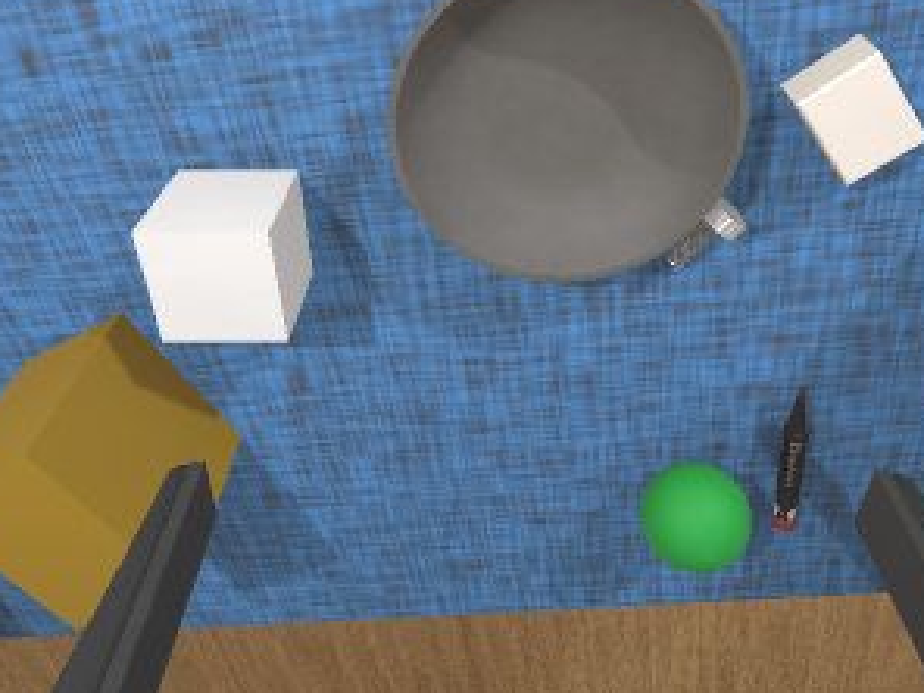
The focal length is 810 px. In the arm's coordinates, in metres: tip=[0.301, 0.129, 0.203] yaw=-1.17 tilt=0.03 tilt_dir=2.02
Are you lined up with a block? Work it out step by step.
Block: at (853, 110)
Spot straight below the gripper: (517, 29)
Gap right in the image ≈ 0.118 m
Gap up in the image ≈ -0.021 m
Image right, in the arm's axes = (cos(yaw), sin(yaw)) = (cos(-1.17), sin(-1.17)) = (0.390, -0.921)
Image up, in the arm's axes = (-sin(yaw), cos(yaw)) = (0.921, 0.390)
Move = gap right × image right + gap up × image up = 0.118 × (0.390, -0.921) + (-0.021) × (0.921, 0.390) = (0.027, -0.117) m
New position = tip + move = (0.301, 0.129) + (0.027, -0.117) = (0.328, 0.012) m
Distance to move = √(0.027² + (-0.117)²) = 0.120 m
Lined up (within 0.02 m)? 0.120 ≥ 0.02, so no
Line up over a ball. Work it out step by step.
Ball: at (694, 516)
Spot straight below the gripper: (517, 29)
Gap right in the image ≈ 0.088 m
Gap up in the image ≈ -0.209 m
Image right, in the arm's axes = (cos(yaw), sin(yaw)) = (cos(-1.17), sin(-1.17)) = (0.390, -0.921)
Image up, in the arm's axes = (-sin(yaw), cos(yaw)) = (0.921, 0.390)
Move = gap right × image right + gap up × image up = 0.088 × (0.390, -0.921) + (-0.209) × (0.921, 0.390) = (-0.158, -0.163) m
New position = tip + move = (0.301, 0.129) + (-0.158, -0.163) = (0.143, -0.034) m
Distance to move = √((-0.158)² + (-0.163)²) = 0.227 m
Lined up before the move (within 0.02 m)? 0.227 ≥ 0.02, so no
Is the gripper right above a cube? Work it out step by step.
Cube: at (226, 254)
Spot straight below the gripper: (517, 29)
Gap right in the image ≈ -0.104 m
Gap up in the image ≈ -0.070 m
Image right, in the arm's axes = (cos(yaw), sin(yaw)) = (cos(-1.17), sin(-1.17)) = (0.390, -0.921)
Image up, in the arm's axes = (-sin(yaw), cos(yaw)) = (0.921, 0.390)
Move = gap right × image right + gap up × image up = -0.104 × (0.390, -0.921) + (-0.070) × (0.921, 0.390) = (-0.105, 0.068) m
New position = tip + move = (0.301, 0.129) + (-0.105, 0.068) = (0.196, 0.197) m
Distance to move = √((-0.105)² + 0.068²) = 0.125 m
Lined up (within 0.02 m)? 0.125 ≥ 0.02, so no
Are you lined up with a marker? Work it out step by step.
Marker: at (791, 466)
Spot straight below the gripper: (517, 29)
Gap right in the image ≈ 0.140 m
Gap up in the image ≈ -0.207 m
Image right, in the arm's axes = (cos(yaw), sin(yaw)) = (cos(-1.17), sin(-1.17)) = (0.390, -0.921)
Image up, in the arm's axes = (-sin(yaw), cos(yaw)) = (0.921, 0.390)
Move = gap right × image right + gap up × image up = 0.140 × (0.390, -0.921) + (-0.207) × (0.921, 0.390) = (-0.136, -0.210) m
New position = tip + move = (0.301, 0.129) + (-0.136, -0.210) = (0.165, -0.081) m
Distance to move = √((-0.136)² + (-0.210)²) = 0.250 m
Lined up (within 0.02 m)? 0.250 ≥ 0.02, so no
